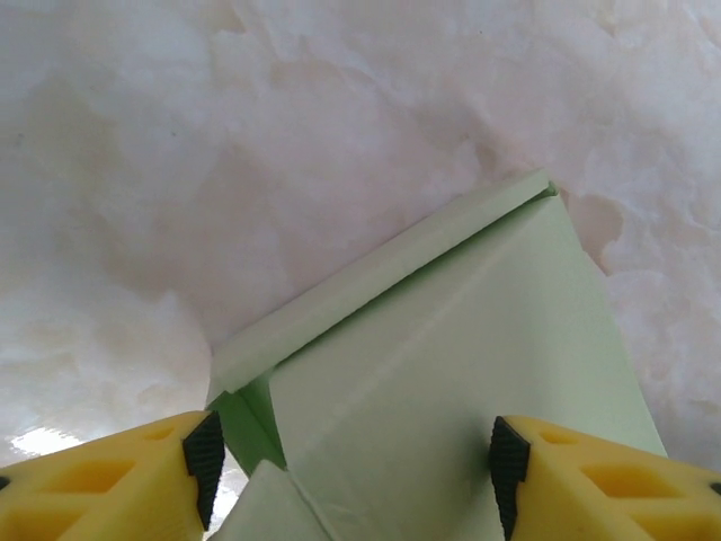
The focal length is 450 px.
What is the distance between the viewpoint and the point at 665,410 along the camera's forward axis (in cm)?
19.8

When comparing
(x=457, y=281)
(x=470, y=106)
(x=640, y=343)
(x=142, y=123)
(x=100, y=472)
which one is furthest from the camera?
(x=640, y=343)

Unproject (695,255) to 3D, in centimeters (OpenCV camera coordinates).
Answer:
(15.4, -0.9, 19.7)

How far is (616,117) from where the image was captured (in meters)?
0.18

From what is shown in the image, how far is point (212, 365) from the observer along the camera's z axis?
0.13m

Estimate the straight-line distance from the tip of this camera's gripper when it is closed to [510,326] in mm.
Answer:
44

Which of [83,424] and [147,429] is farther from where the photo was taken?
[83,424]

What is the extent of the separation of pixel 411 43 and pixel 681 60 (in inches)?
4.94

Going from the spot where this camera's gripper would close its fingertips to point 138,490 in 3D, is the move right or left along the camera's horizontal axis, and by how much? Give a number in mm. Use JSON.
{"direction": "left", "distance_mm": 31}

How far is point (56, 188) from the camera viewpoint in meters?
0.12

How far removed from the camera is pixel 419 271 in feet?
0.37

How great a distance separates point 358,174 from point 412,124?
0.03 m

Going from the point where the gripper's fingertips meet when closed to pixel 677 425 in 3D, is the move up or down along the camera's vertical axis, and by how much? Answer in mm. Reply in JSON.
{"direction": "down", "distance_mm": 35}

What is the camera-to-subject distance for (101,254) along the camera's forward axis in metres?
0.12

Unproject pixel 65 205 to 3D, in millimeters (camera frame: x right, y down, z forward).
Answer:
(-78, -19, 119)

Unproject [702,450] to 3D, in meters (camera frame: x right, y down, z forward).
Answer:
(0.165, 0.083, 0.208)

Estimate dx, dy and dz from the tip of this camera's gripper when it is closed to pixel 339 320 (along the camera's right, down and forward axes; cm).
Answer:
(-0.4, -2.3, 1.2)

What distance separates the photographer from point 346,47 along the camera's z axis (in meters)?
0.14

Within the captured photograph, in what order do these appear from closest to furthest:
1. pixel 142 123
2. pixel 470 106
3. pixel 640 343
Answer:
pixel 142 123, pixel 470 106, pixel 640 343

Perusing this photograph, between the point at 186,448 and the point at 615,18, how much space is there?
0.689 feet

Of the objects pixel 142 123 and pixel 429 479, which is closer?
pixel 429 479

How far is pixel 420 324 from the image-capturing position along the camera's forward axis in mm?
94

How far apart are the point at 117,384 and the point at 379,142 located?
10.9 centimetres

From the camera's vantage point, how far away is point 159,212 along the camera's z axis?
0.416 feet

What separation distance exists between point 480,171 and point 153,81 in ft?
0.36

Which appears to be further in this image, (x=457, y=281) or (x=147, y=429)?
(x=457, y=281)

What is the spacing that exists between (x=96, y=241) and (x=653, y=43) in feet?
0.72
